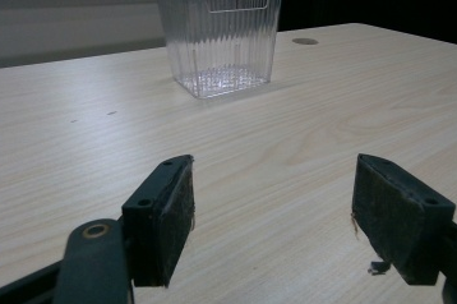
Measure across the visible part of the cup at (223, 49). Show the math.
True size: about 12.0 cm
Edges: (167, 49), (273, 49)
Apparent size = 273 - 167 = 106 px
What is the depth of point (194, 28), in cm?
25.3
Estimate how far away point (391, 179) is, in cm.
7.9
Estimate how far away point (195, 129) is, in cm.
24.3
